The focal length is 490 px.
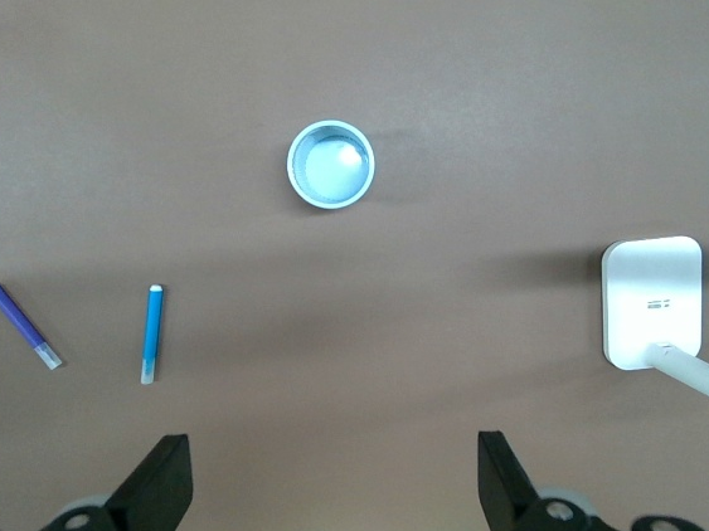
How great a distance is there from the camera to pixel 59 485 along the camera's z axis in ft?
2.243

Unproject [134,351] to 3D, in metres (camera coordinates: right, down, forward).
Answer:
(-0.289, 0.114, 0.646)

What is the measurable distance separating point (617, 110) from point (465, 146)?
0.617 ft

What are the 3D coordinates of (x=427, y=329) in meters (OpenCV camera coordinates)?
(0.095, 0.082, 0.629)

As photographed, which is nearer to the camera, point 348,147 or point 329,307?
point 348,147

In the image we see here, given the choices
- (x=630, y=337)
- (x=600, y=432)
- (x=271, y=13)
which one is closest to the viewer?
(x=271, y=13)

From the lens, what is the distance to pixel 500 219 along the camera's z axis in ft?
1.973

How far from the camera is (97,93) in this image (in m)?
0.590

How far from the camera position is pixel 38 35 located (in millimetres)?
581

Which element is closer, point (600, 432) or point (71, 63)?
point (71, 63)

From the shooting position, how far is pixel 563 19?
22.00 inches

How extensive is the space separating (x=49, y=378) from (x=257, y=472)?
1.001 ft

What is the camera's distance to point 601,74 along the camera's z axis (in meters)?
0.568

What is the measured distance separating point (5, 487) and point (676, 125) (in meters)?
1.005

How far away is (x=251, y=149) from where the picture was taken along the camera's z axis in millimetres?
596

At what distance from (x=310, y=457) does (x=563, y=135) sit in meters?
0.531

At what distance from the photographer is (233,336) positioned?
2.093ft

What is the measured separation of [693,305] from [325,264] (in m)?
0.465

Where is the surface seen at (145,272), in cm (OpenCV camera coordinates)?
(-26.6, 0.9, 62.7)

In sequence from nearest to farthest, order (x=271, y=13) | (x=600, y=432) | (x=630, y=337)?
(x=271, y=13)
(x=630, y=337)
(x=600, y=432)

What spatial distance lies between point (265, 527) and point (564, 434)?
0.435 meters

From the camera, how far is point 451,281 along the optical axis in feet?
2.024

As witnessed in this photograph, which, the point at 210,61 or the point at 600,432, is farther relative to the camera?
the point at 600,432
